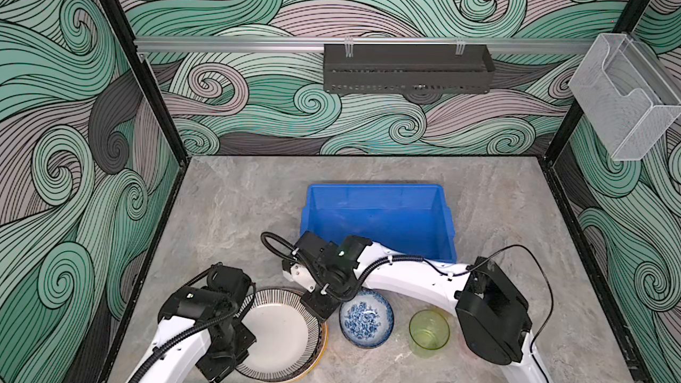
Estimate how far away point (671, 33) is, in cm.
81.9
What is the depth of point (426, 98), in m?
1.12
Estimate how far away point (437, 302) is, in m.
0.56
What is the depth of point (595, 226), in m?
1.07
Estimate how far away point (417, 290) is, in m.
0.57
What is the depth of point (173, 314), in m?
0.54
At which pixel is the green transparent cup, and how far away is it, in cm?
(429, 330), 87.2 cm
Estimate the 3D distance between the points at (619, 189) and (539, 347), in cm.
44.9
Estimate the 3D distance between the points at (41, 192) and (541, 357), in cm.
105.7
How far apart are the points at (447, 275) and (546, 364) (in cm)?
48.2
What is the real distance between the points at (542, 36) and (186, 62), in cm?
91.5
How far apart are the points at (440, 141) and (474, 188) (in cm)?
18.7
